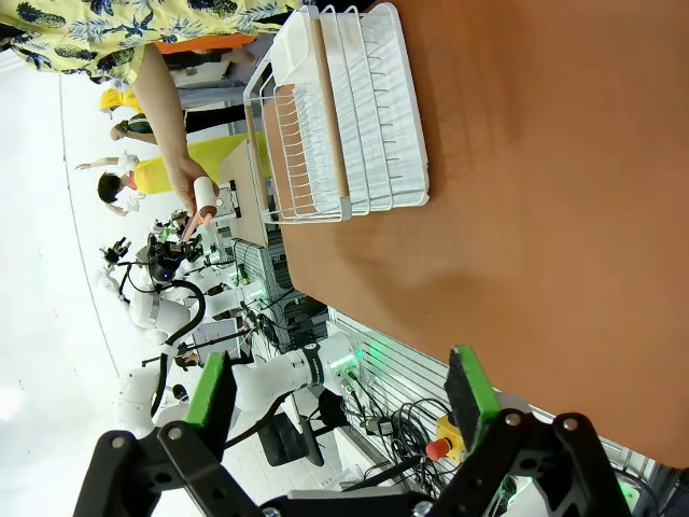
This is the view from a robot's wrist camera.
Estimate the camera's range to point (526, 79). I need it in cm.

Depth: 34.6 cm.

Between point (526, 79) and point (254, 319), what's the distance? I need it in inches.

The distance is about 91.4 in.

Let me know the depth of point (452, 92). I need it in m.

Somewhere near 0.450 m.

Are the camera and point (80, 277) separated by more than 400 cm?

No

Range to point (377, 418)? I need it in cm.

The depth is 105.2 cm.

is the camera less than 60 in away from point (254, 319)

No

